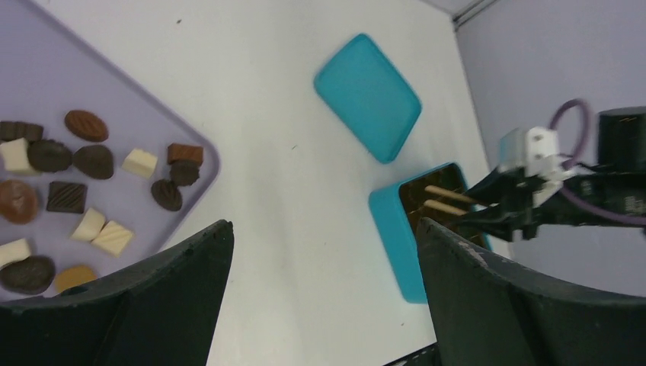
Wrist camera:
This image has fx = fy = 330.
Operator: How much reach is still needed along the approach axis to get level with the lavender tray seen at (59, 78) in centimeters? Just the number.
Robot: 19.7
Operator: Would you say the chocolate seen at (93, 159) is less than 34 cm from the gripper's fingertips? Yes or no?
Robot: yes
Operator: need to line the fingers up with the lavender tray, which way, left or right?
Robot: left
